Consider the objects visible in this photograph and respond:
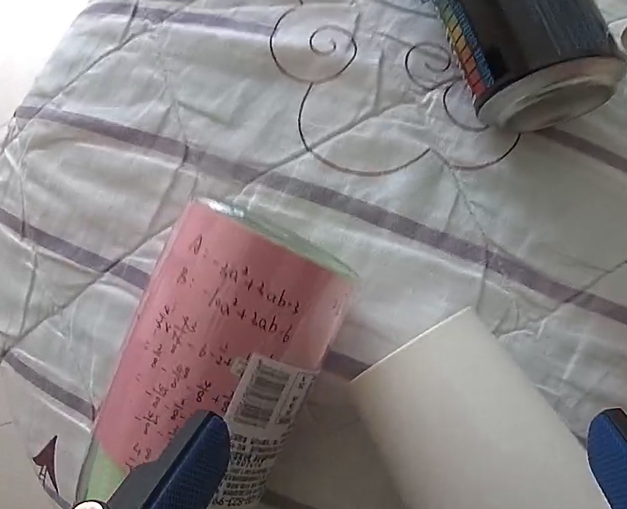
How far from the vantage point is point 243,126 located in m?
0.20

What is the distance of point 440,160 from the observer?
19.0cm

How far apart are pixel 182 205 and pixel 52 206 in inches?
3.08

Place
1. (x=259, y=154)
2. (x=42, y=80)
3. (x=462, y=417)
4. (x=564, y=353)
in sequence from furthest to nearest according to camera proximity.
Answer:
(x=42, y=80)
(x=259, y=154)
(x=564, y=353)
(x=462, y=417)

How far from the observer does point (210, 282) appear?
13.3 centimetres

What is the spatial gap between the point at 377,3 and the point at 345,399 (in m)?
0.18

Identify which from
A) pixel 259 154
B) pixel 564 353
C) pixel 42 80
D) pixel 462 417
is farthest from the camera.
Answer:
pixel 42 80

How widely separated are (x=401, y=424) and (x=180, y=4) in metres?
0.23

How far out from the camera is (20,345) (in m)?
0.21

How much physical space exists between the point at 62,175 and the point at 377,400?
0.19 metres

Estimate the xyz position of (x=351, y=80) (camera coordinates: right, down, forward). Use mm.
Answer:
(15, -78, 200)

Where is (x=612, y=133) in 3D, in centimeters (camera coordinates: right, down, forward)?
(13.5, -5.9, 18.0)

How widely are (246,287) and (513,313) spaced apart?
11.1cm

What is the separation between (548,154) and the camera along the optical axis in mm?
184

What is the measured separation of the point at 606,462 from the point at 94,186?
0.23 metres

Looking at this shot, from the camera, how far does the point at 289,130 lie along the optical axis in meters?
0.20

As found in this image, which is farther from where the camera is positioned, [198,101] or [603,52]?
[198,101]

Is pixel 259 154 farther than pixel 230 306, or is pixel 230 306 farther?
pixel 259 154

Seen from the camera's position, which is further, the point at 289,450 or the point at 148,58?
the point at 148,58

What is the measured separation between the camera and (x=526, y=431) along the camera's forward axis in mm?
121

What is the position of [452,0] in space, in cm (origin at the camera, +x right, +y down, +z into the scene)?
(4.9, -10.0, 15.7)

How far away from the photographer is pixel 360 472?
179 millimetres

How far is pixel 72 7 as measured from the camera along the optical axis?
236mm
